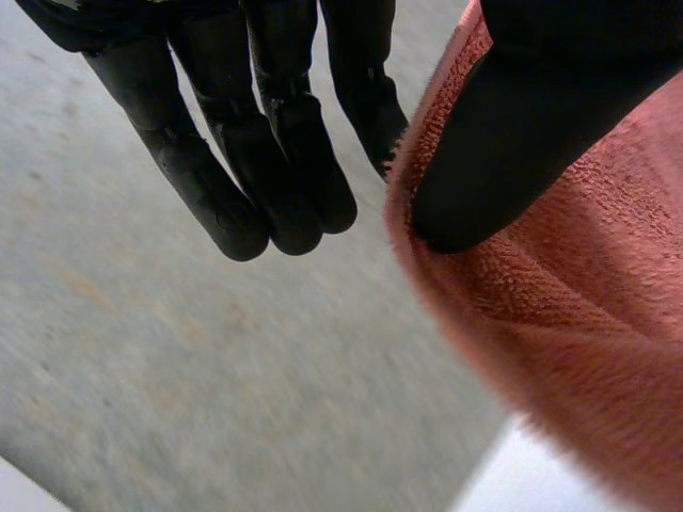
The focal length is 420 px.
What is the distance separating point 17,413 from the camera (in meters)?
0.546

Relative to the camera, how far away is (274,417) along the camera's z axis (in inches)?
22.42

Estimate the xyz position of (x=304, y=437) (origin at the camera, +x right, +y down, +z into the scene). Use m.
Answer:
(-0.052, 0.245, 0.572)

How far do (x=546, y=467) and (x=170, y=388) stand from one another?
1.598 ft

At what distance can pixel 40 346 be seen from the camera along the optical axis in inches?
21.62

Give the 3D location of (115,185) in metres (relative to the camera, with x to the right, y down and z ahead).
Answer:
(-0.306, -0.101, 0.563)

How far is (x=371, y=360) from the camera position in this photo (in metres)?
0.586

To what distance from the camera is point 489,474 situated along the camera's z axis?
0.568m

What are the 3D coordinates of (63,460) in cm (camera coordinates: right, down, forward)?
(-36.9, 26.6, 54.9)

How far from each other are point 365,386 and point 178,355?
0.258 metres

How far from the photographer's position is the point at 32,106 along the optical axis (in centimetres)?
55.8

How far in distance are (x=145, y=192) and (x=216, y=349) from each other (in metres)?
0.234

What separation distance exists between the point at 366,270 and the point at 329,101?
249 millimetres

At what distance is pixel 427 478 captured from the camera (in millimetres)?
586

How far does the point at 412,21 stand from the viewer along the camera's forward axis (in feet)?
2.041

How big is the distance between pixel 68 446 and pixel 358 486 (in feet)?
1.283

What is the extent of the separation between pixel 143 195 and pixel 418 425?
1.627 ft

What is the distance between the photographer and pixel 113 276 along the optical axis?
1.827 feet
